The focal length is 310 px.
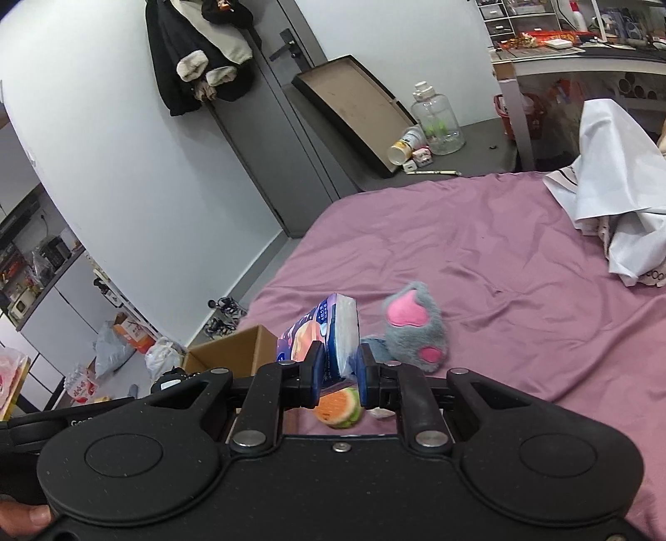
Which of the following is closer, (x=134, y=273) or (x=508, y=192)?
(x=508, y=192)

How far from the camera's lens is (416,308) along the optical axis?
327 millimetres

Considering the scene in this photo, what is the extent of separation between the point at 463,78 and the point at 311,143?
0.74 m

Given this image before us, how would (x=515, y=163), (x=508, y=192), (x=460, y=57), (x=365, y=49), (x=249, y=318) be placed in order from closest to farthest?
(x=508, y=192), (x=249, y=318), (x=515, y=163), (x=460, y=57), (x=365, y=49)

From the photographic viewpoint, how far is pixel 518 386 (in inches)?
9.86

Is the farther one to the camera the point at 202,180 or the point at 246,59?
the point at 202,180

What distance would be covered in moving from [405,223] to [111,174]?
4.267 ft

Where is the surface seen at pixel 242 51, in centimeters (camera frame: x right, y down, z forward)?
(-40.6, -90.8, 98.3)

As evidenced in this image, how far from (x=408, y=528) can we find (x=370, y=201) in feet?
2.28

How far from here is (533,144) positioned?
678 mm

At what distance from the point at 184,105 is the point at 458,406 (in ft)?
5.17

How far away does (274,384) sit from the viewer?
8.1cm

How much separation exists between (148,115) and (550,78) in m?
1.63

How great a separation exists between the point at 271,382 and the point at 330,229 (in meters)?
0.63

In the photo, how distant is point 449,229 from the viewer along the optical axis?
1.661 feet

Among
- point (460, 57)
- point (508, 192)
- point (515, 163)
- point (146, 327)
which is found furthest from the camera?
point (146, 327)

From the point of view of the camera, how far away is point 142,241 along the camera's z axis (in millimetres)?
1222

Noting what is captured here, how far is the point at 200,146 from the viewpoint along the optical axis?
1.40m

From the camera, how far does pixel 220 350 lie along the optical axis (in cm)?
42.5

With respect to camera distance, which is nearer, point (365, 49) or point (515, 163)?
point (515, 163)

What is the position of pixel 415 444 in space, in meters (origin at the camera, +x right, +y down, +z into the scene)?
(0.015, 0.034, 0.055)

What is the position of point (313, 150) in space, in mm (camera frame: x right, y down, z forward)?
(-131, -569, 1354)

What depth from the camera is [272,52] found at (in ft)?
3.38
